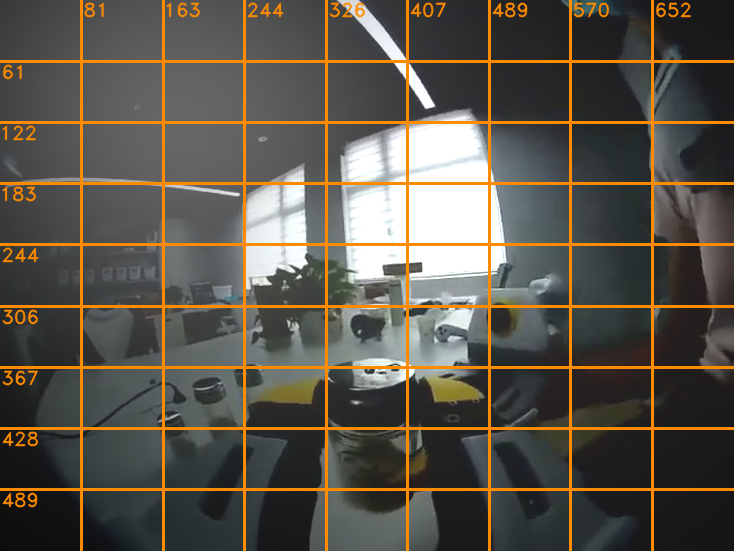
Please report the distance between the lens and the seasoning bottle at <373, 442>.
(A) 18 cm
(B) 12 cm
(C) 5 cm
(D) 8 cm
(D)
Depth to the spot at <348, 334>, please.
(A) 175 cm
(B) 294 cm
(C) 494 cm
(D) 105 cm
(D)
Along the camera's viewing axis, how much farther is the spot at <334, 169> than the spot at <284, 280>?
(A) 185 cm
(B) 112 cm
(A)
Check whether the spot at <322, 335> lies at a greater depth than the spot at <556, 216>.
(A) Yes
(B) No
(B)
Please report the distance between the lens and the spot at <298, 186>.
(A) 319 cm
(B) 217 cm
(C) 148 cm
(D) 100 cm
(A)
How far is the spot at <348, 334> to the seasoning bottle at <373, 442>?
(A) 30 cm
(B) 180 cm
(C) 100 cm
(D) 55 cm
(C)
